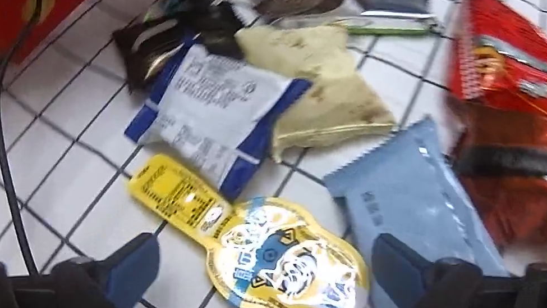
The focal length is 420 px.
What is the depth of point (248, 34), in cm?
22.1
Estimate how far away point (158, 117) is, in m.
0.204
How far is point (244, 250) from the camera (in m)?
0.177
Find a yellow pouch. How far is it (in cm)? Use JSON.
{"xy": [277, 260], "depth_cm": 17.5}
